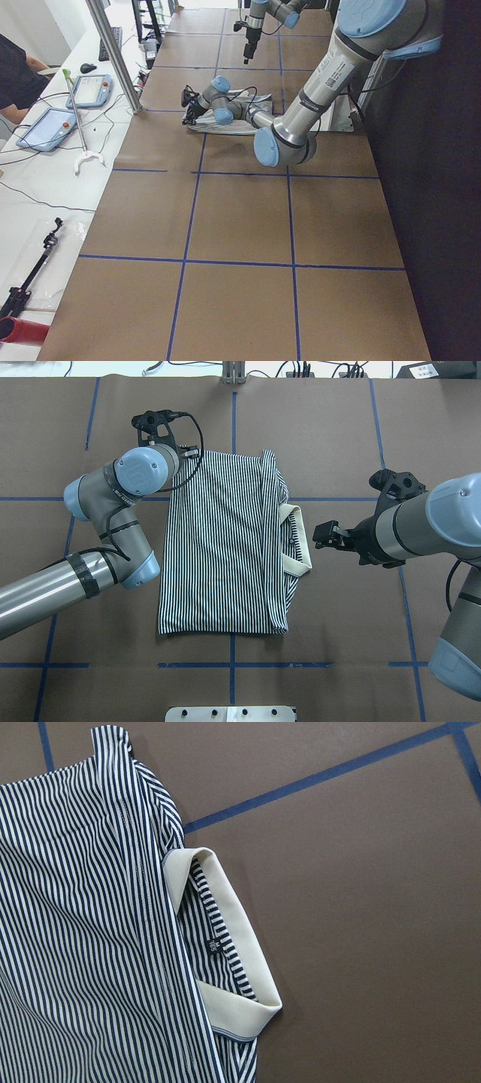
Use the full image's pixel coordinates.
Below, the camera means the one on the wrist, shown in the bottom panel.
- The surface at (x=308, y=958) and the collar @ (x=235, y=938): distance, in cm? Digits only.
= 6.7
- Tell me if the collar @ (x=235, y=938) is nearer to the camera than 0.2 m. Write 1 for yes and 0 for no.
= 0
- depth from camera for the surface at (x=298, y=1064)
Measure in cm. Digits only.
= 29.9
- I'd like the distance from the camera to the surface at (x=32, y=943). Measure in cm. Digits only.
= 35.8
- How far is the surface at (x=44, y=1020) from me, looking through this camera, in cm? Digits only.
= 35.0
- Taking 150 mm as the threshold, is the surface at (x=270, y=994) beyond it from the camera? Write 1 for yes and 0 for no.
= 1
